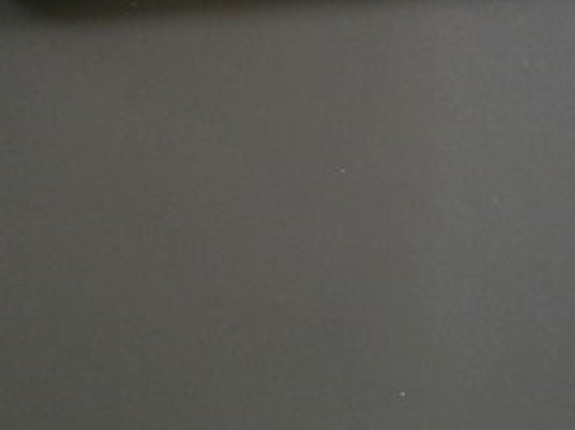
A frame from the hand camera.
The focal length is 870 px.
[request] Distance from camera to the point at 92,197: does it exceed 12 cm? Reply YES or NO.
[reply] YES
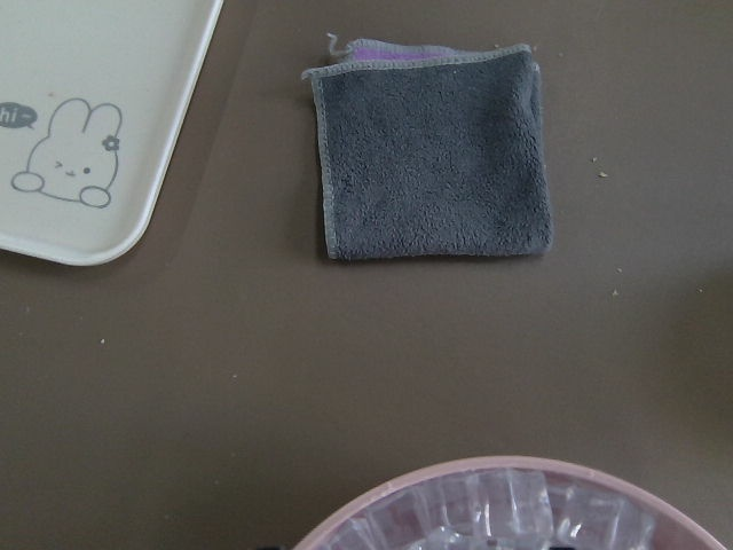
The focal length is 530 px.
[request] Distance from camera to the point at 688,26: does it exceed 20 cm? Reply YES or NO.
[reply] YES
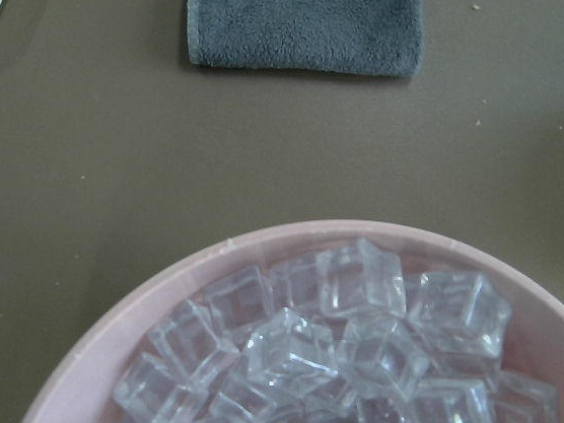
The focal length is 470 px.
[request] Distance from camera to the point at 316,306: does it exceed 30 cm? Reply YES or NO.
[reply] NO
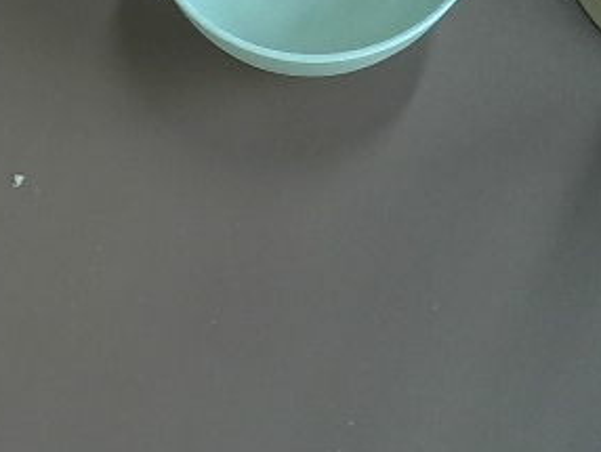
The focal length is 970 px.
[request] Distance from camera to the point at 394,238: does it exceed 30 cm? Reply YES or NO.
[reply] YES
